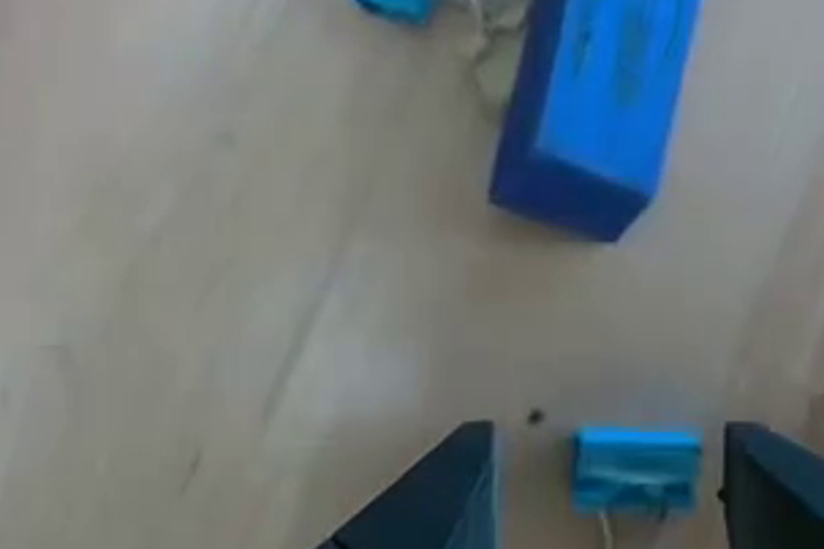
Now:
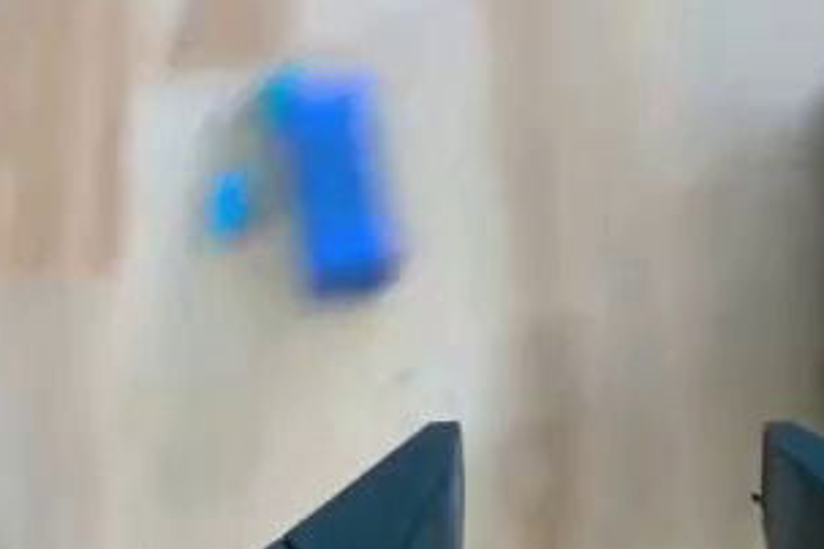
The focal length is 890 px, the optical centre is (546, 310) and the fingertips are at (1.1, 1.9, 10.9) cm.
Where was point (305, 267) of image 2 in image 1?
[499, 130]
